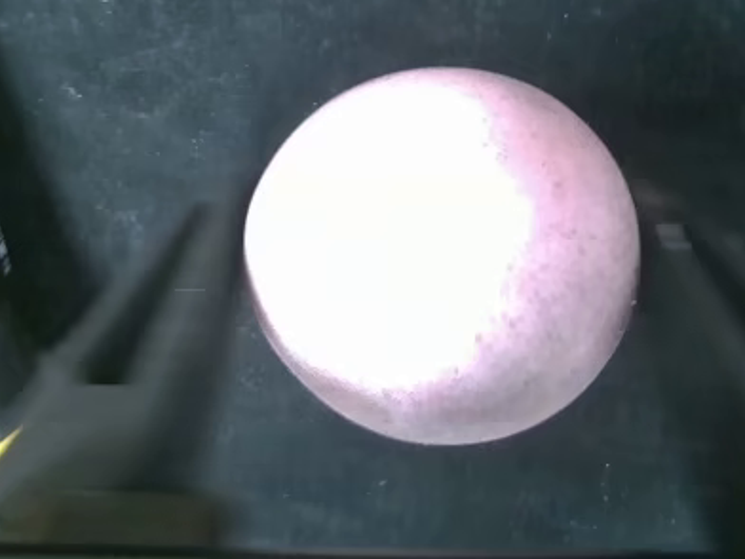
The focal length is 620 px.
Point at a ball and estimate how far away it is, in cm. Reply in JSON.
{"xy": [439, 227], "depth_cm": 8.3}
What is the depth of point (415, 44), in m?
0.111
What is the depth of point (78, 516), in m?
0.064
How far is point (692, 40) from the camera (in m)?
0.110
